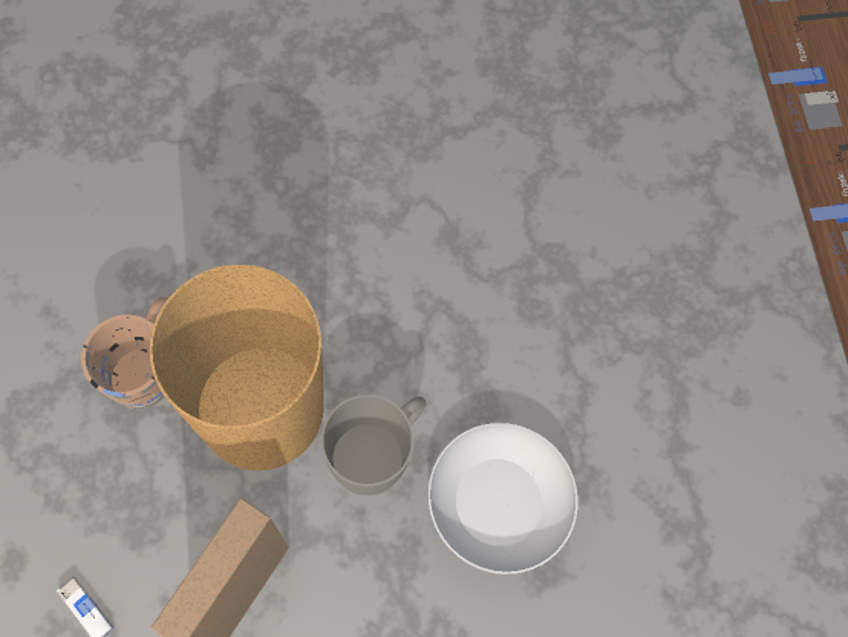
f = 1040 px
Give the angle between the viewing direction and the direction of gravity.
Approx. 19°
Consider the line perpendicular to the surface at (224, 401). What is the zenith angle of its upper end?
Approx. 0°
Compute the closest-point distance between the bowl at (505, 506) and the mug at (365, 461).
Approx. 22 mm
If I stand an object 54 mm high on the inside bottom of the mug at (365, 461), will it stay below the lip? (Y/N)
Y
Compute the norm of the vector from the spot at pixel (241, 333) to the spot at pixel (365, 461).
Approx. 161 mm
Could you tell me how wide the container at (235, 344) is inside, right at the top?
Approx. 124 mm
